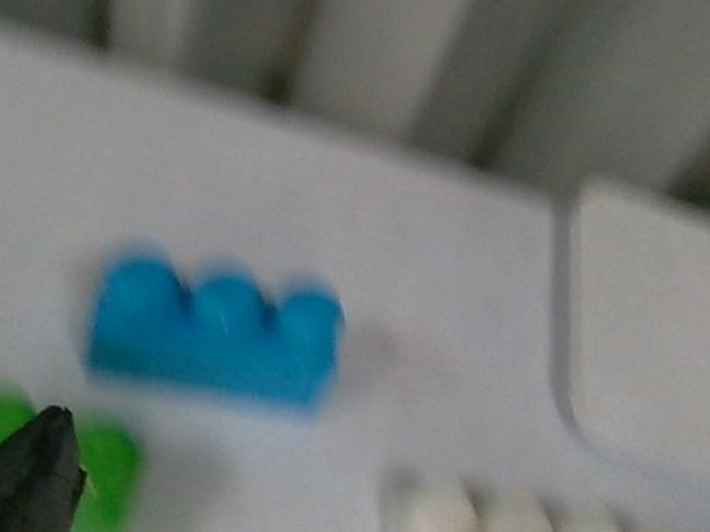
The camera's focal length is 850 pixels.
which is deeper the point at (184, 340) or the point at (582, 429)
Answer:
The point at (582, 429) is further.
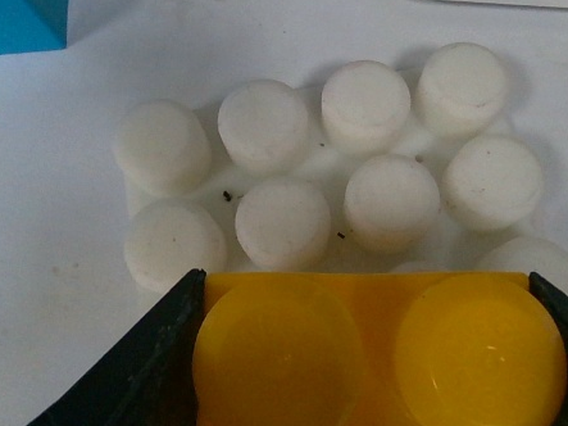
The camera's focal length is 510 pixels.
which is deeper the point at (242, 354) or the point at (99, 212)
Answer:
The point at (99, 212) is further.
